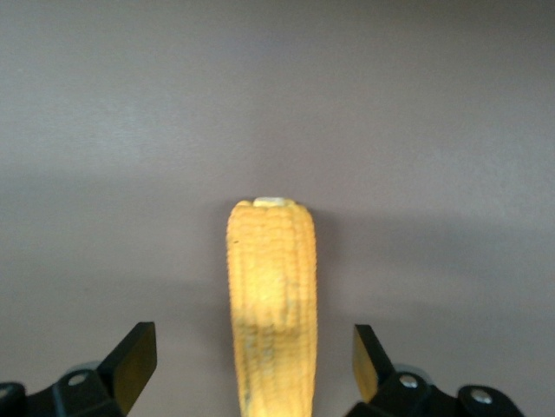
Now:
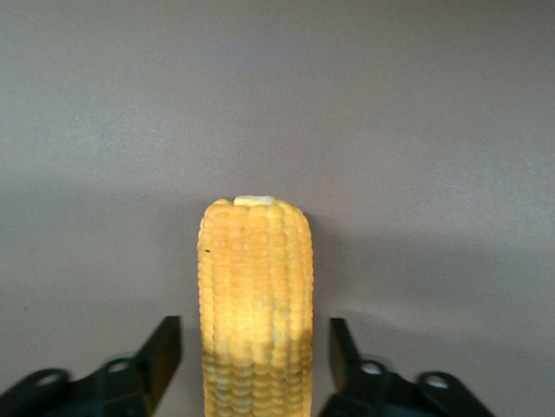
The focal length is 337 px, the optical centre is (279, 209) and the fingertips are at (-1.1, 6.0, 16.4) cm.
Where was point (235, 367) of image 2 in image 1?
[259, 327]
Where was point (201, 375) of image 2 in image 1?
[232, 335]
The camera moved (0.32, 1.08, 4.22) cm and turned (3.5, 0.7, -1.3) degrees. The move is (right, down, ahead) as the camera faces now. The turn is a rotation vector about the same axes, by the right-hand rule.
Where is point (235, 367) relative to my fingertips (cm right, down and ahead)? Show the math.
Same point in image 1: (259, 327)
Lens distortion: small
With the camera's turn undone = (259, 327) rotated by (-3.5, -0.7, 1.3) degrees = (251, 350)
Shift in y = 350 - 367 = -17 px
Pixels from centre = 350 - 209 = 141 px
Depth = (focal length * move down - pixels from centre * move ahead) / shift = (337 * 1.08 - 141 * 4.22) / (-17) = (363.96 - 595.02) / (-17) = -231.06 / (-17) = 13.6 cm
Right of the camera = (x - centre x) * depth / focal length = (235 - 279) * 13.6 / 337 = -1.8 cm
Down from the camera = (y - centre y) * depth / focal length = (367 - 209) * 13.6 / 337 = 6.4 cm
From the fingertips = (right, down, depth) - fingertips = (-1.8, 6.4, 13.6) - (-1.1, 6.0, 16.4) = (-0.7, 0.4, -2.8) cm
Between the fingers? maybe
